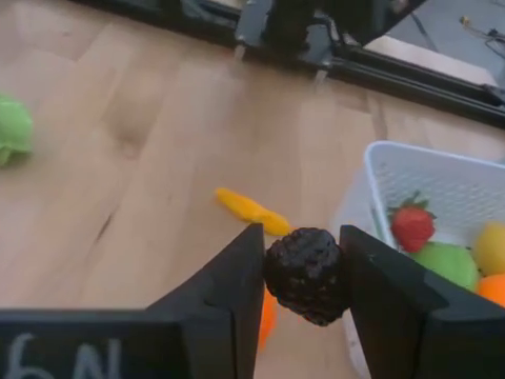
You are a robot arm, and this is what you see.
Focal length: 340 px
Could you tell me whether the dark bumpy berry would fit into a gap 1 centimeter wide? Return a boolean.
False
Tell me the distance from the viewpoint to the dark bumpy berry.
9.1 centimeters.
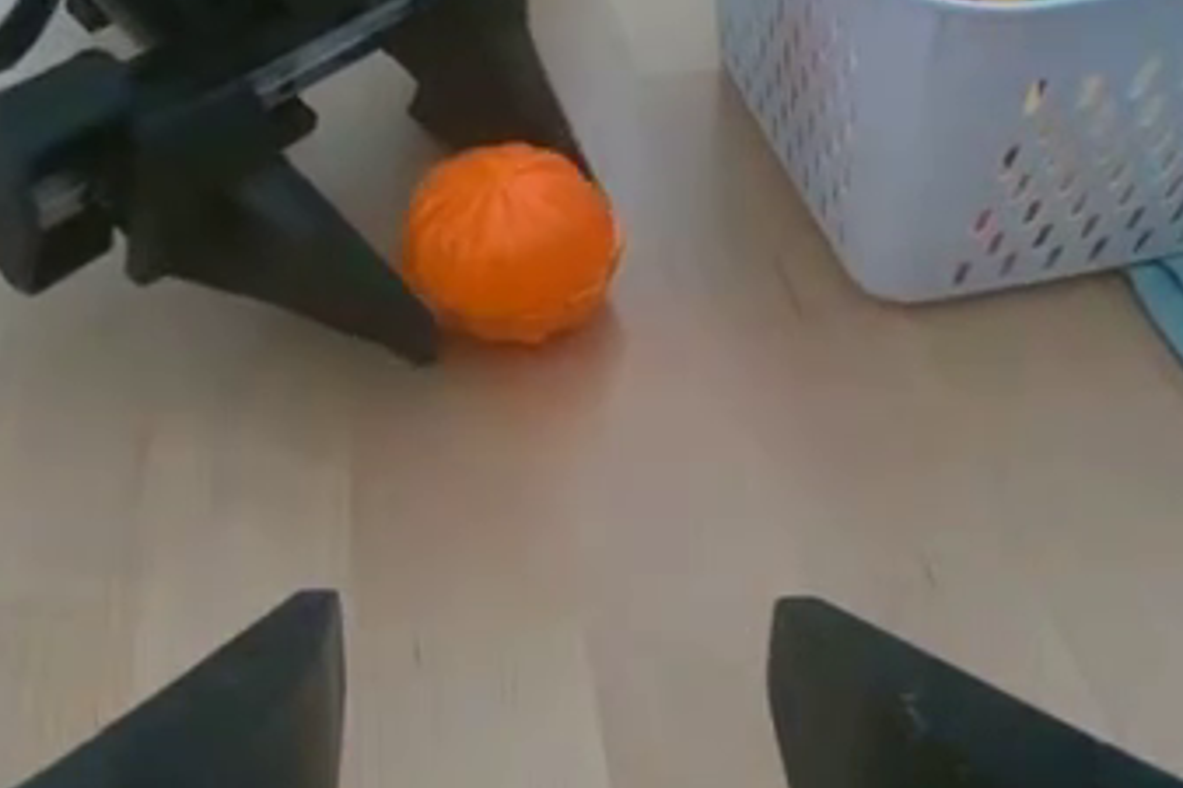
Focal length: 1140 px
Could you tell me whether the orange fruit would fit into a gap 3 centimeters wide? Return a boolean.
False
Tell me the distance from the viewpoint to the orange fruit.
26.3 centimeters.
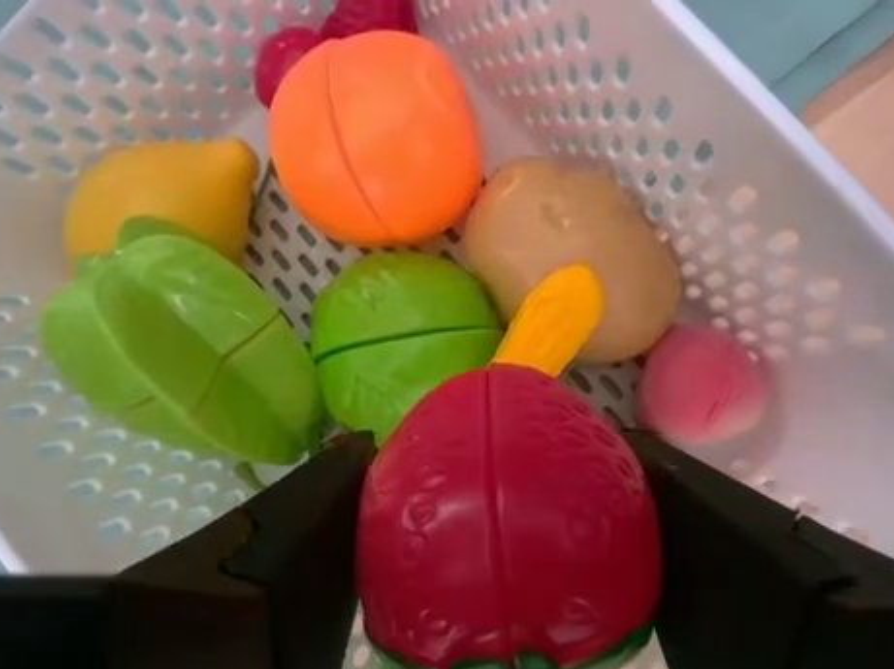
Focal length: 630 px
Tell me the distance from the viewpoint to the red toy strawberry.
7.4 centimeters.
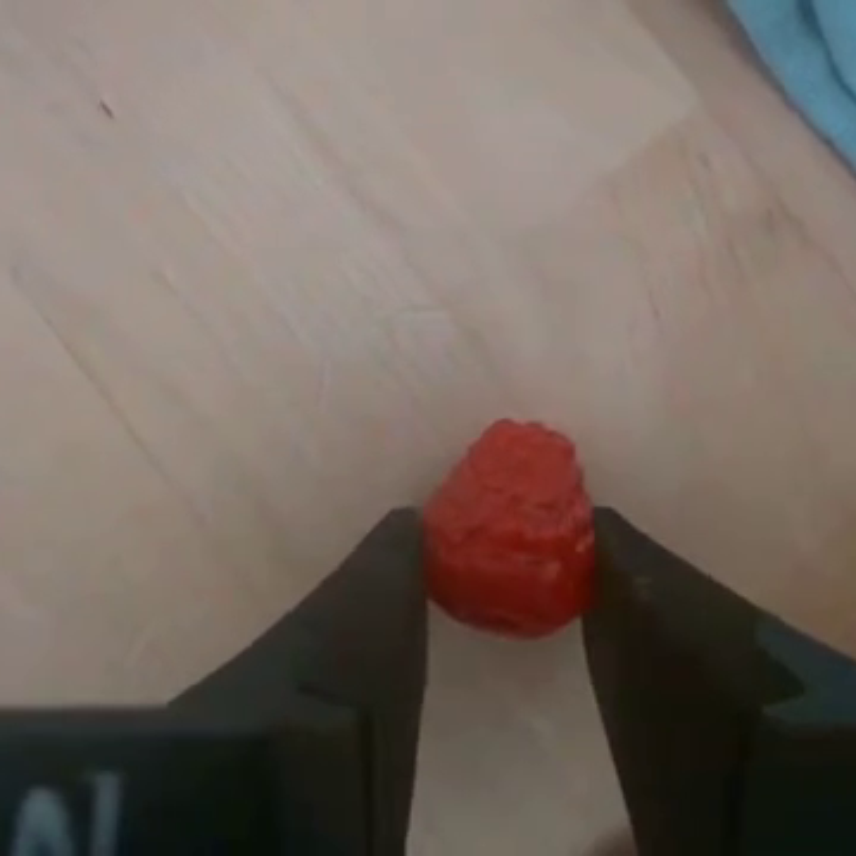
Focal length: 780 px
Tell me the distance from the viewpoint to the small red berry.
8.6 centimeters.
